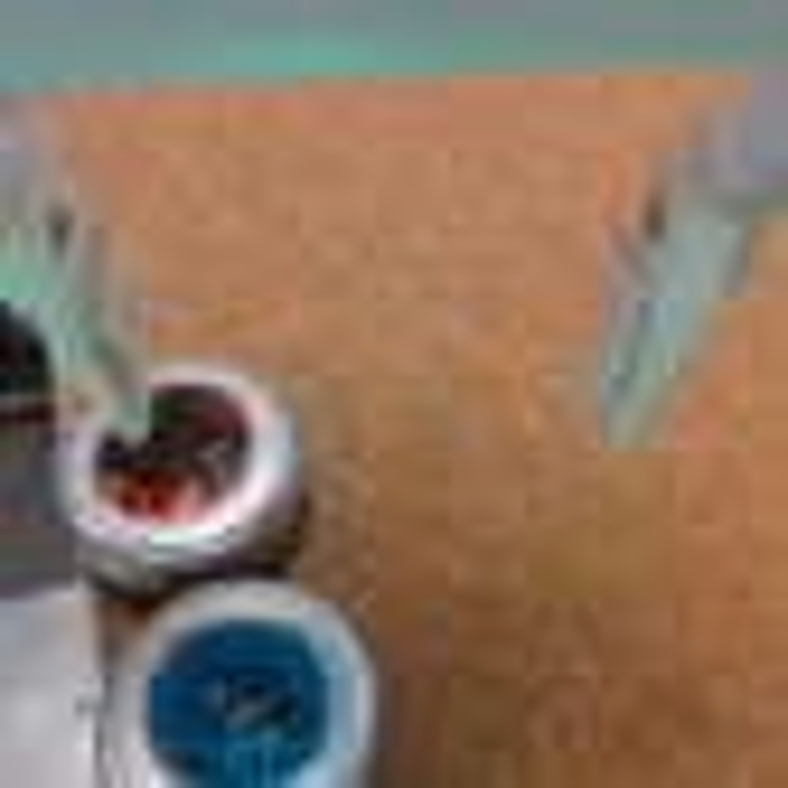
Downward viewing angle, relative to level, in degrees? 57 deg
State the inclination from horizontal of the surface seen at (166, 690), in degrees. 6 deg
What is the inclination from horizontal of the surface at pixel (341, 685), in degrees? 20 deg
